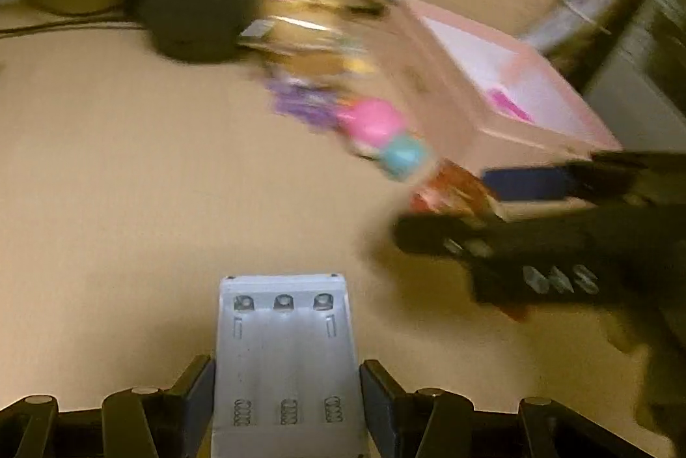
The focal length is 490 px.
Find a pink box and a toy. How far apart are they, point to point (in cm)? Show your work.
Pink box: at (487, 103), depth ≈ 31.0 cm
Toy: at (375, 129), depth ≈ 31.2 cm
Offset across the image ≈ 8.5 cm
Depth offset = 31.2 - 31.0 = 0.2 cm
Straight-line distance = √(offset across the image² + depth offset²) = √(8.5² + 0.2²) = 8.5 cm
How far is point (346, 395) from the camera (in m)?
0.137
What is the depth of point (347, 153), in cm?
32.8
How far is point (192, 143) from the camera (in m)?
0.287
